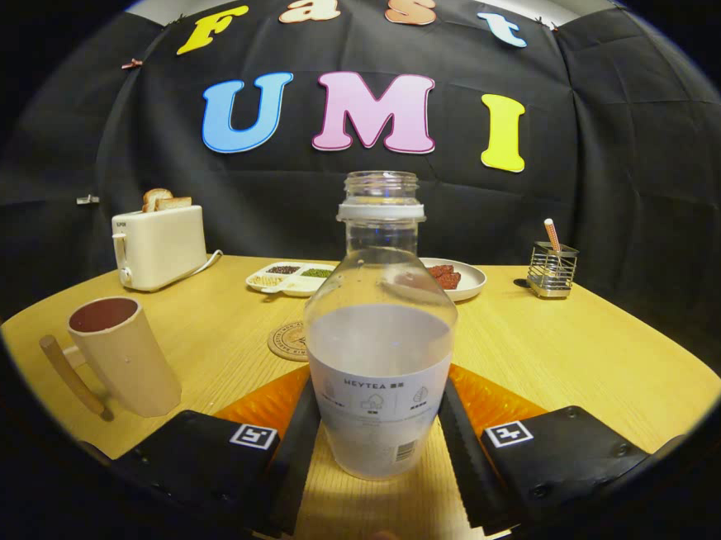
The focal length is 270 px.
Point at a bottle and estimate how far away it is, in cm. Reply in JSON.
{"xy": [380, 333], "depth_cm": 8.9}
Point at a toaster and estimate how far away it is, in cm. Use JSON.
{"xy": [159, 246], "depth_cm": 37.1}
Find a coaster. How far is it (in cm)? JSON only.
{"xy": [287, 340], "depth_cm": 25.3}
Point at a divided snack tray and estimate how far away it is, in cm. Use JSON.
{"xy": [289, 278], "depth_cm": 41.7}
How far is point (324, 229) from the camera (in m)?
0.702
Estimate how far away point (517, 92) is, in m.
0.649
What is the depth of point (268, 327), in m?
0.286
